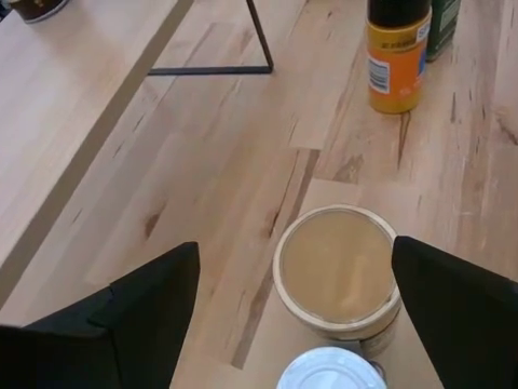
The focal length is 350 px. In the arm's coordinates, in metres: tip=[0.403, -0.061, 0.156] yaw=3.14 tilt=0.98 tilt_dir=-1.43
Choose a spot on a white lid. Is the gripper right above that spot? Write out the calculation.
White lid: at (329, 367)
Going straight down, the gripper lands at: (312, 306)
Gap right in the picture ≈ 0.004 m
Gap up in the picture ≈ -0.023 m
Picture right, in the arm's axes = (cos(yaw), sin(yaw)) = (cos(3.14), sin(3.14)) = (-1.000, 0.002)
Picture up, in the arm's axes = (-sin(yaw), cos(yaw)) = (-0.002, -1.000)
Move = gap right × picture right + gap up × picture up = 0.004 × (-1.000, 0.002) + (-0.023) × (-0.002, -1.000) = (-0.004, 0.023) m
Goal = tip + move = (0.403, -0.061) + (-0.004, 0.023) = (0.399, -0.038) m
Length of the move = √((-0.004)² + 0.023²) = 0.023 m
Lined up (within 0.02 m)? 0.023 ≥ 0.02, so no
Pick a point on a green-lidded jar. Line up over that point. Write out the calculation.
Green-lidded jar: at (449, 17)
Going straight down, the gripper lands at: (312, 306)
Gap right in the picture ≈ 0.142 m
Gap up in the picture ≈ 0.269 m
Picture right, in the arm's axes = (cos(yaw), sin(yaw)) = (cos(3.14), sin(3.14)) = (-1.000, 0.002)
Picture up, in the arm's axes = (-sin(yaw), cos(yaw)) = (-0.002, -1.000)
Move = gap right × picture right + gap up × picture up = 0.142 × (-1.000, 0.002) + 0.269 × (-0.002, -1.000) = (-0.143, -0.269) m
Goal = tip + move = (0.403, -0.061) + (-0.143, -0.269) = (0.260, -0.330) m
Length of the move = √((-0.143)² + (-0.269)²) = 0.305 m
Lined up before moving (within 0.02 m)? 0.305 ≥ 0.02, so no
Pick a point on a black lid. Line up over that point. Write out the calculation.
Black lid: at (396, 16)
Going straight down, the gripper lands at: (312, 306)
Gap right in the picture ≈ 0.077 m
Gap up in the picture ≈ 0.203 m
Picture right, in the arm's axes = (cos(yaw), sin(yaw)) = (cos(3.14), sin(3.14)) = (-1.000, 0.002)
Picture up, in the arm's axes = (-sin(yaw), cos(yaw)) = (-0.002, -1.000)
Move = gap right × picture right + gap up × picture up = 0.077 × (-1.000, 0.002) + 0.203 × (-0.002, -1.000) = (-0.077, -0.203) m
Goal = tip + move = (0.403, -0.061) + (-0.077, -0.203) = (0.326, -0.264) m
Length of the move = √((-0.077)² + (-0.203)²) = 0.217 m
Lined up before moving (within 0.02 m)? 0.217 ≥ 0.02, so no
